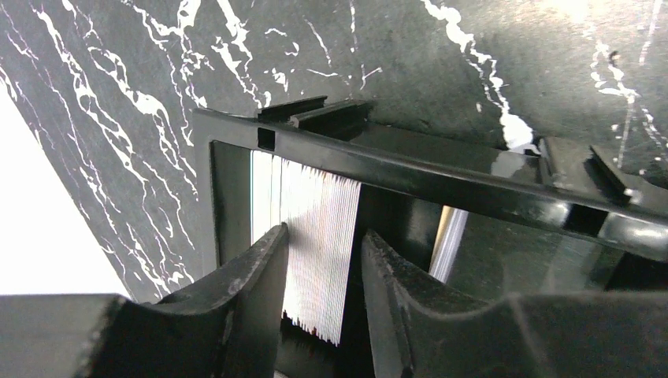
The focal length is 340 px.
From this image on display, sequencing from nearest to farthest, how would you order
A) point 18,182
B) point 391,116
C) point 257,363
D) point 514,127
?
point 257,363
point 514,127
point 391,116
point 18,182

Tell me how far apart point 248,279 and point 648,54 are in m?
0.157

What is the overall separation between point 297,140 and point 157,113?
185mm

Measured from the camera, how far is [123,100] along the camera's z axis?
259mm

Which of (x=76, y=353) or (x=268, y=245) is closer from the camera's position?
(x=76, y=353)

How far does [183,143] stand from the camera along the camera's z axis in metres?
0.245

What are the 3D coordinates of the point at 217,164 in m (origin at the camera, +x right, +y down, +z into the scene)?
(-0.042, -0.010, 0.129)

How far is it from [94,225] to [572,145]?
1.306 ft

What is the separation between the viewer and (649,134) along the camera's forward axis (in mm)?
128

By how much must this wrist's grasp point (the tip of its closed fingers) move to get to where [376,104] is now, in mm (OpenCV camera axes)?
(27, -62, 22)

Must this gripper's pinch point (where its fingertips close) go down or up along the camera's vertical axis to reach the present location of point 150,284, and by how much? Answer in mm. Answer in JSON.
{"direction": "down", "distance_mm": 73}

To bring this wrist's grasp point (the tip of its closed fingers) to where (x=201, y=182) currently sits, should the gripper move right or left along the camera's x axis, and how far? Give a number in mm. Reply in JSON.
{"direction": "left", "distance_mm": 48}

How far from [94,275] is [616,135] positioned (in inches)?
17.98

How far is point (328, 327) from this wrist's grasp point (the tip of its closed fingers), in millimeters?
50

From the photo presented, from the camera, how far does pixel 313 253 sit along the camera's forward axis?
0.145 meters

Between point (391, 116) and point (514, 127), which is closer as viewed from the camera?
point (514, 127)

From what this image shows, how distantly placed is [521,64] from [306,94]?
0.341 feet

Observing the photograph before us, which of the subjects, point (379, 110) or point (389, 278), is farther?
point (379, 110)

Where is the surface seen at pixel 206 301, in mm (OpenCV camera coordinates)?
(-26, 23, 72)

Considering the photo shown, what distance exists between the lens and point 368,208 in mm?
133

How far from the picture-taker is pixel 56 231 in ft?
1.173

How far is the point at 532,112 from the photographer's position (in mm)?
142

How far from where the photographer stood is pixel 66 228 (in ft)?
1.193

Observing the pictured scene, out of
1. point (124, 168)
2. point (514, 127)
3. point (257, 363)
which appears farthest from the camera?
point (124, 168)

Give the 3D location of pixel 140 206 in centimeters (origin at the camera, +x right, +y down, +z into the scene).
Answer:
(-16.3, 1.3, 29.5)

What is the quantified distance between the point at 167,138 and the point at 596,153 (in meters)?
0.253

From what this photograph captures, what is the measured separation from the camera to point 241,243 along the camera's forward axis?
0.153 metres
